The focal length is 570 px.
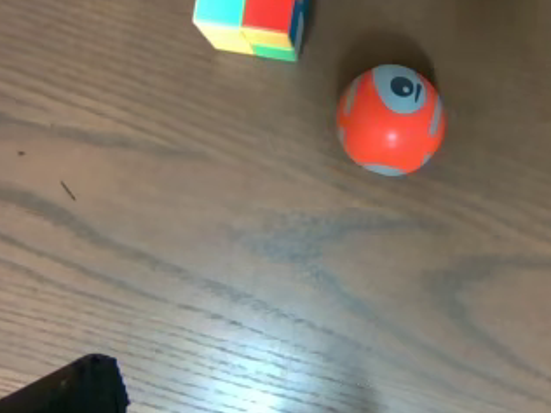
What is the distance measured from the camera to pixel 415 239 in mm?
328

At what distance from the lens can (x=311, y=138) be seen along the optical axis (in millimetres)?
336

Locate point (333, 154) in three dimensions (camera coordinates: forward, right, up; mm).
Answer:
(334, 35, 31)

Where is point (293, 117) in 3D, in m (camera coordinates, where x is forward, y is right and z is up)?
(0.337, 0.012, 0.053)

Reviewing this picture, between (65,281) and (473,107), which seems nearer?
(473,107)

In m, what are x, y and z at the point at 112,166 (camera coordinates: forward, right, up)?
(0.349, -0.092, 0.024)

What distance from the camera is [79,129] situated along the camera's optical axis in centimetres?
35.2

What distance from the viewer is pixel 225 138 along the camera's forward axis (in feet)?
1.121

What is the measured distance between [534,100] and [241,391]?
0.803 ft

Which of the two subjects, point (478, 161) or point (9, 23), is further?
point (9, 23)

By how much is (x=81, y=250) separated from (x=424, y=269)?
19.9 cm

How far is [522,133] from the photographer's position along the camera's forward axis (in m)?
0.320

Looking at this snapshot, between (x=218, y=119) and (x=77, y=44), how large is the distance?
0.093m

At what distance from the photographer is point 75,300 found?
0.351 metres

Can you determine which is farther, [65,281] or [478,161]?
[65,281]

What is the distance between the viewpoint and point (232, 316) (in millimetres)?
340

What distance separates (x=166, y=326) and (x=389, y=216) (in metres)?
0.143

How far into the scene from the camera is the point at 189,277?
0.344m

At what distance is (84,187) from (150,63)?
8.1cm

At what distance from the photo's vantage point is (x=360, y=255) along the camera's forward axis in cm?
33.2

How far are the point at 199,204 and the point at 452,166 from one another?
0.150 m
